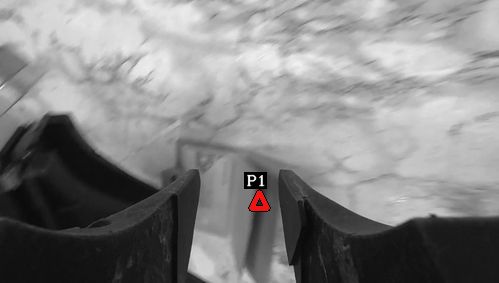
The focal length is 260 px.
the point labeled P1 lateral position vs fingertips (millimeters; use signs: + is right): 15
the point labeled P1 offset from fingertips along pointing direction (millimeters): 33
